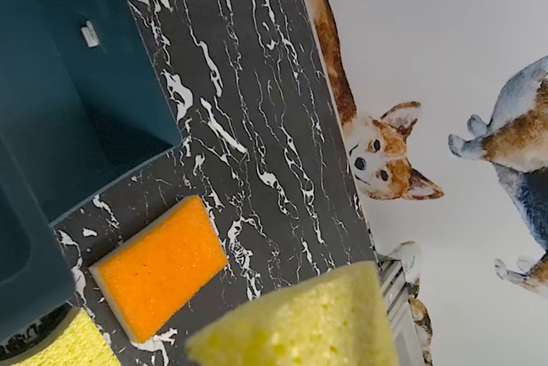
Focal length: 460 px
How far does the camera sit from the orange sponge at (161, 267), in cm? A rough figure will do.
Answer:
About 38cm.
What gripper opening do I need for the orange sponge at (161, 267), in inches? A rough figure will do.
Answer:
About 3in.
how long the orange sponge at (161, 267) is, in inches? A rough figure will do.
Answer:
About 4in.
